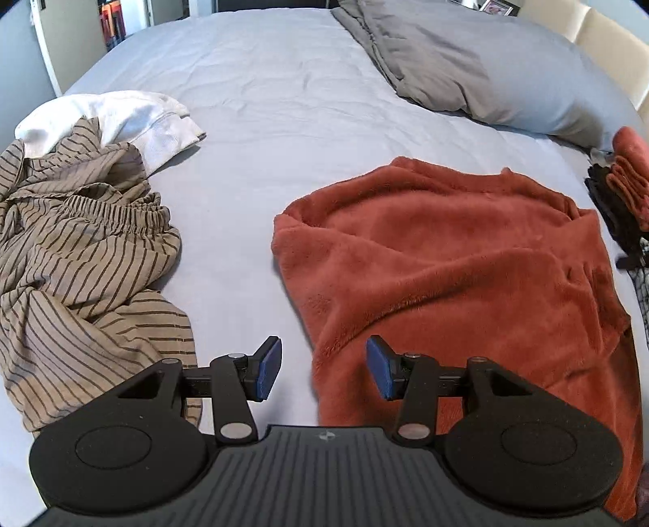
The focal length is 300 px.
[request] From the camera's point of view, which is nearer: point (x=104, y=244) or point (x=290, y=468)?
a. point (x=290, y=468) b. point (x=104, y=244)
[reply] a
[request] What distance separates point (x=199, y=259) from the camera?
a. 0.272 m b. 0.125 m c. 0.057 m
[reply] a
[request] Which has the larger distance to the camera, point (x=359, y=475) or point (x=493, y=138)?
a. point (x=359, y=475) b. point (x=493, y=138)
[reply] b
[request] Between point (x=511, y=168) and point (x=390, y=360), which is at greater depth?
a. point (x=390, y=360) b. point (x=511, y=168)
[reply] b
